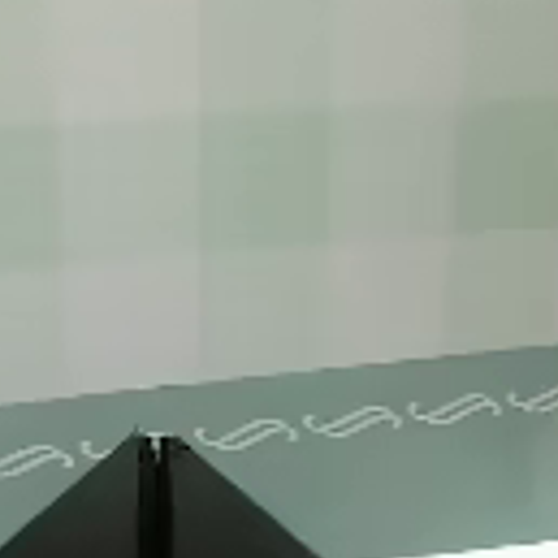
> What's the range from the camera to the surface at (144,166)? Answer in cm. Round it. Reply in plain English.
From the lens, the surface at (144,166) is about 29 centimetres away.
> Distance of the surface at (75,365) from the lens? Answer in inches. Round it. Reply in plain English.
From the lens, the surface at (75,365) is about 12 inches away.
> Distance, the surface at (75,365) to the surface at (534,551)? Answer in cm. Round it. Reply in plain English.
The segment joining the surface at (75,365) and the surface at (534,551) has a length of 18 centimetres.
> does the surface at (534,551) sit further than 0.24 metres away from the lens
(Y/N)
Y
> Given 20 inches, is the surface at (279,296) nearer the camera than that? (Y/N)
Y
